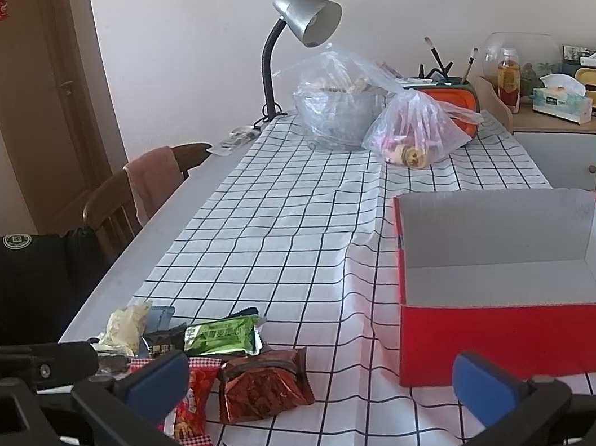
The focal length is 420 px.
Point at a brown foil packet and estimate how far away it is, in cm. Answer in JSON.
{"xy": [258, 388], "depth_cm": 36.8}
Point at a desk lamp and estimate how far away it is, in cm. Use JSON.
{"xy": [311, 17], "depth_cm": 87.6}
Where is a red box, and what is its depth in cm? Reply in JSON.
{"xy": [537, 281], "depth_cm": 49.6}
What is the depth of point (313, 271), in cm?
57.7
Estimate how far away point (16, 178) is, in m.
1.85
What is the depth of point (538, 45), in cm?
107.4
